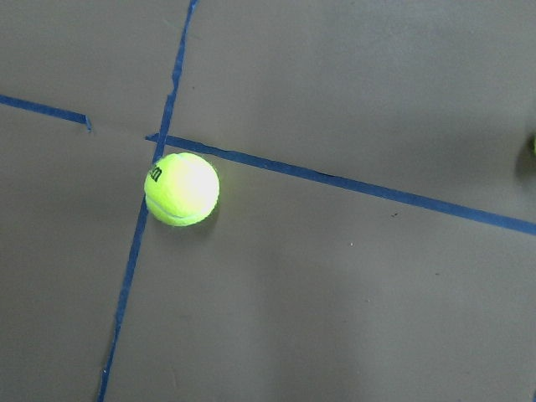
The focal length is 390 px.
Question: Could you tell me the width of the ball at column 181, row 188?
A) 0.099 metres
B) 0.065 metres
C) 0.043 metres
D) 0.152 metres
Answer: B)

Question: From where this photo was taken, how far away is the ball at column 181, row 188?
A) 0.502 metres
B) 0.330 metres
Answer: B)

